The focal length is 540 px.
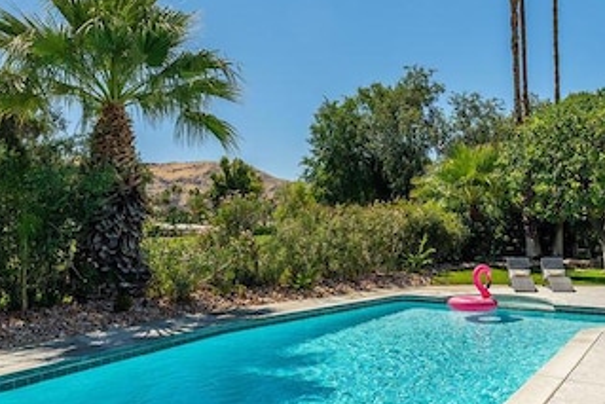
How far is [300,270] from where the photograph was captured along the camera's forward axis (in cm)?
1468

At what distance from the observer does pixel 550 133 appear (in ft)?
57.7

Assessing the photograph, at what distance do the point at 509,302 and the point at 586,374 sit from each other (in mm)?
6721

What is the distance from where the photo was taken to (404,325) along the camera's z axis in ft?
37.0

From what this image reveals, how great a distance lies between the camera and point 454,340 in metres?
9.61

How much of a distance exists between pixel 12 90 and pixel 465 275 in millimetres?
13194

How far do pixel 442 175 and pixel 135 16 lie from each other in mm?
13943

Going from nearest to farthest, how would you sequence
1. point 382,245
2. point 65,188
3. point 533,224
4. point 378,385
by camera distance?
point 378,385 → point 65,188 → point 382,245 → point 533,224

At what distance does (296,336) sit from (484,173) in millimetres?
12670

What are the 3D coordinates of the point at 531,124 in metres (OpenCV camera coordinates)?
(8.63, -2.90, 19.13)

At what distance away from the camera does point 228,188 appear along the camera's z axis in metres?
46.6

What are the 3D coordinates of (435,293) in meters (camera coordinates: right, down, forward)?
(3.63, 2.46, 13.98)

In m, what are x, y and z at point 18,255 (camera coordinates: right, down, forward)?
(-4.89, 0.95, 10.06)

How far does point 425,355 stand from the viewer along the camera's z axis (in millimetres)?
8700

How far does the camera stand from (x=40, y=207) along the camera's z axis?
1017 centimetres

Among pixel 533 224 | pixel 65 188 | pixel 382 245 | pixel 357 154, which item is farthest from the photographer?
pixel 357 154

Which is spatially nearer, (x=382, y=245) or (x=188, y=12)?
(x=188, y=12)

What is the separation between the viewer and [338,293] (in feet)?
47.4

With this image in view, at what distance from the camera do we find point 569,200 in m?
16.3

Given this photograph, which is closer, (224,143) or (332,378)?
(332,378)

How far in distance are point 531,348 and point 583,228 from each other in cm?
1409

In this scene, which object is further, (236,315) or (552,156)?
(552,156)

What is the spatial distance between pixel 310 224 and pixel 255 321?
505cm
